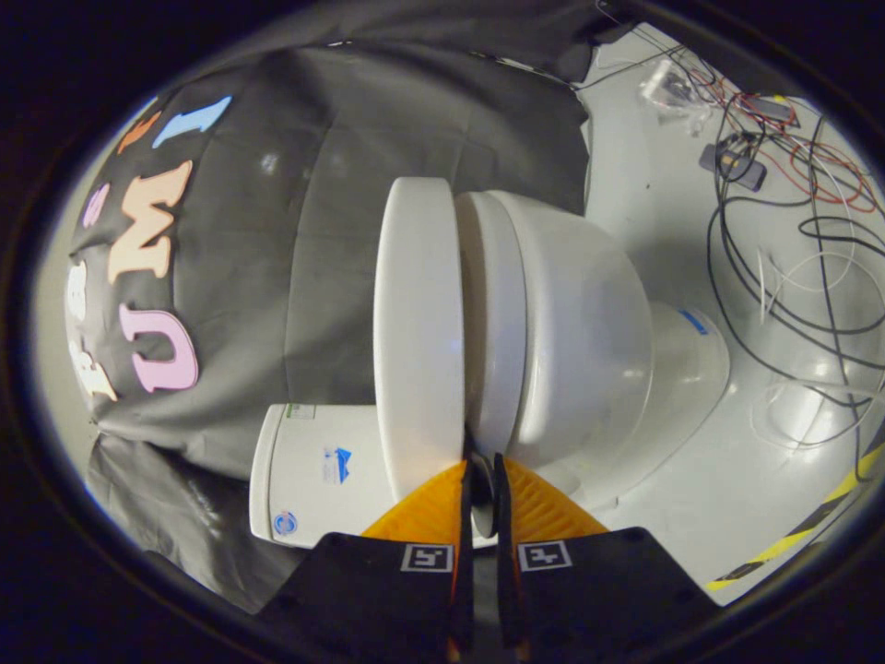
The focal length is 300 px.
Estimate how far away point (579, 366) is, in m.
0.147
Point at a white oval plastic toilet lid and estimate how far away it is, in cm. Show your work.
Pixel: (432, 409)
Edges: (373, 339), (462, 337)
Apparent size = √((462 - 373)² + (339 - 337)²) = 89 px
True size ≈ 3.7 cm
Depth = focal length · true size / apparent size = 300 · 3.7 / 89 = 12.5 cm
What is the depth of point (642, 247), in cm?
50.5
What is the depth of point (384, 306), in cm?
11.9
